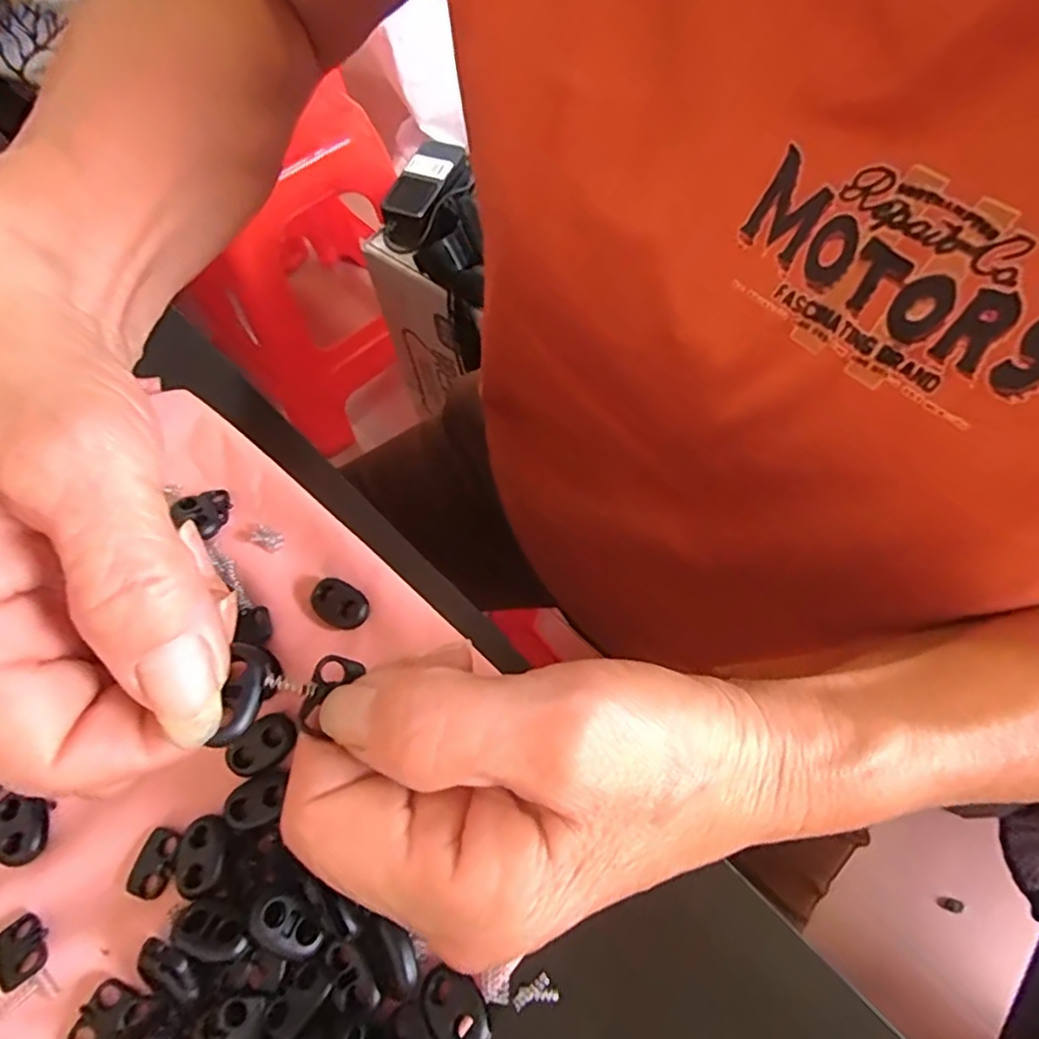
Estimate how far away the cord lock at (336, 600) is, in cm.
21.6
